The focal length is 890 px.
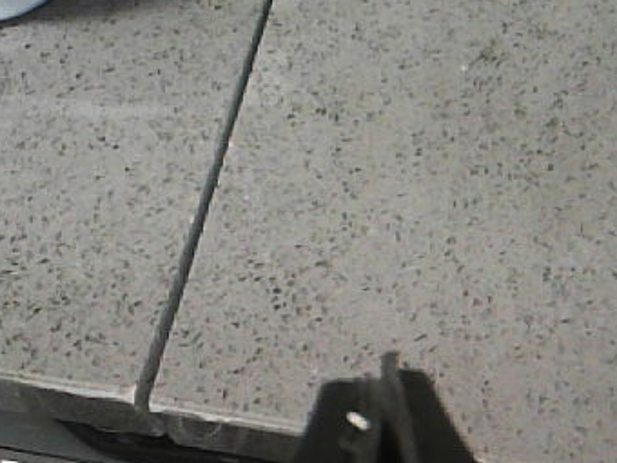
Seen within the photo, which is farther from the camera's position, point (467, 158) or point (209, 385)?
point (467, 158)

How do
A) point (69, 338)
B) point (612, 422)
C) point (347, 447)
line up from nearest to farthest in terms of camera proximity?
point (347, 447), point (612, 422), point (69, 338)

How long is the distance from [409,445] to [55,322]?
0.685 feet

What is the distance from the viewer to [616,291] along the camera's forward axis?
27.0cm

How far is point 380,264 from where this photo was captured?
11.10 inches

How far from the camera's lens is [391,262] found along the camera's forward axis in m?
0.28

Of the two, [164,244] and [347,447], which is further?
[164,244]

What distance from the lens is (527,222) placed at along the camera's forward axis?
0.931 feet

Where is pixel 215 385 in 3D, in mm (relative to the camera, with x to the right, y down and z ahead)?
(-27, 45, 268)

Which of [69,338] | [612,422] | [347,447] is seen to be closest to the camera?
[347,447]

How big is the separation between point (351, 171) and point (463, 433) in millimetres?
94

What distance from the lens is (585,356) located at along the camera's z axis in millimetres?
261

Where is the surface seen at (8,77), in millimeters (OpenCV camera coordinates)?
(-108, -56, 331)

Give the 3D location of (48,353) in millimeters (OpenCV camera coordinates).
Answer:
(-78, 37, 278)

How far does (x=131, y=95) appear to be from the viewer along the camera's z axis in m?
0.32

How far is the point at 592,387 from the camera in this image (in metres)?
0.26

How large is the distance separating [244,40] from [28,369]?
5.41 inches

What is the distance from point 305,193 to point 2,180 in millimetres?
103

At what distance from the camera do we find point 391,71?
31.7cm

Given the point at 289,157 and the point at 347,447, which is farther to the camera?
the point at 289,157

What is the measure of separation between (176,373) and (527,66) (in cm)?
16.0

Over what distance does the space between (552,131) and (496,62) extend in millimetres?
35

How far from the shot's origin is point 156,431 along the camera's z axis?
0.904 feet
